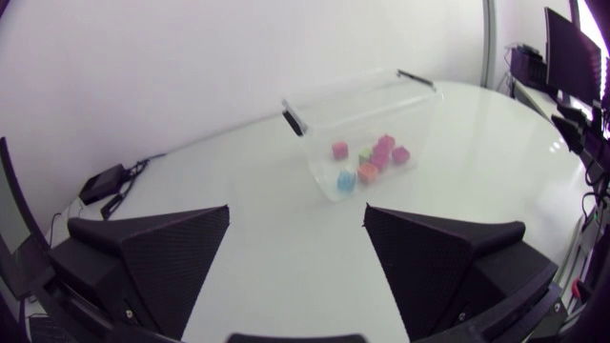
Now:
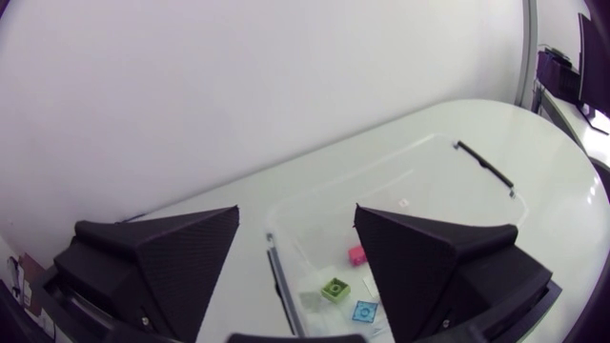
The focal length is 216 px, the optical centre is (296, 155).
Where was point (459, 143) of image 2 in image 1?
[399, 73]
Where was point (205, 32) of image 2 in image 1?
[244, 16]
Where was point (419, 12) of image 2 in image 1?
[391, 13]
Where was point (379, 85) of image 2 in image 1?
[359, 63]
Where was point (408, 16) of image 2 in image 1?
[381, 16]
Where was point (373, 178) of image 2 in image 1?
[344, 86]
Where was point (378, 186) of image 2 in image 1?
[348, 92]
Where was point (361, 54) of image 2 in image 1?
[346, 40]
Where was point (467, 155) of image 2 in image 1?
[404, 78]
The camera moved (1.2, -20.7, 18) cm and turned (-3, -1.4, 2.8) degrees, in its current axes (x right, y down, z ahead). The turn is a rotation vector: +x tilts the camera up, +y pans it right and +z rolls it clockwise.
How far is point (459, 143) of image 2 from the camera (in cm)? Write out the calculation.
Same point in image 1: (399, 73)
Lens distortion: too large to triangulate
Estimated depth ≈ 23.7 cm
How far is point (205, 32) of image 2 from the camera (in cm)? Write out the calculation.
Same point in image 1: (244, 16)
Lens distortion: too large to triangulate
Estimated depth ≈ 35.5 cm
